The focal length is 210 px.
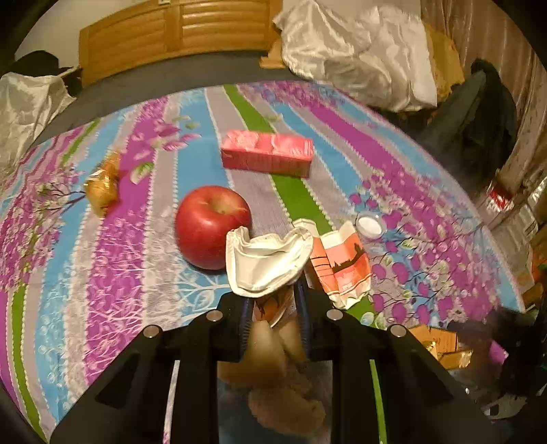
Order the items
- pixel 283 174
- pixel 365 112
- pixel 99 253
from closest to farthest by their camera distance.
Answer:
pixel 99 253 < pixel 283 174 < pixel 365 112

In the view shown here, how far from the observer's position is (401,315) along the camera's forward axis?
180mm

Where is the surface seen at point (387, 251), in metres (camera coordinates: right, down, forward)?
(0.134, 0.031, 0.227)

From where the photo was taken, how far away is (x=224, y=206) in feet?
0.609

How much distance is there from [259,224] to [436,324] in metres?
0.249

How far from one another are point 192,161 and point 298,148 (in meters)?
0.167

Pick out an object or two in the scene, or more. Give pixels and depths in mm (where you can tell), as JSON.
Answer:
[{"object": "wooden headboard", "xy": [170, 30]}, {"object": "pink carton", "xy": [267, 155], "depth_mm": 283}, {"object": "white lid", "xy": [369, 225], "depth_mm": 251}, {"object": "striped floral bedspread", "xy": [113, 266], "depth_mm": 181}, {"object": "gold wrapper", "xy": [102, 188], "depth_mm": 217}, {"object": "crumpled paper cup", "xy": [270, 259], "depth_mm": 110}]

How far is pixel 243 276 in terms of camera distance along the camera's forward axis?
0.331ft

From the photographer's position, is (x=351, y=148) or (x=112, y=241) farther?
(x=351, y=148)

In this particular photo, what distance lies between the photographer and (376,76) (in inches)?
31.48

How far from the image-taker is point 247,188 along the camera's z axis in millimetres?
280

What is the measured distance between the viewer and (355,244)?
204 mm

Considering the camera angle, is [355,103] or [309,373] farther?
[355,103]

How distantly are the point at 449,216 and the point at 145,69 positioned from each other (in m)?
1.552

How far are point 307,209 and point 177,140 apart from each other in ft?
0.904

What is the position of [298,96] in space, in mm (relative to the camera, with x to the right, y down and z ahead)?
(68, -393, 546)

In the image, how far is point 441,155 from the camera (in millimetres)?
845

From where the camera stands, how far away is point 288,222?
9.77 inches
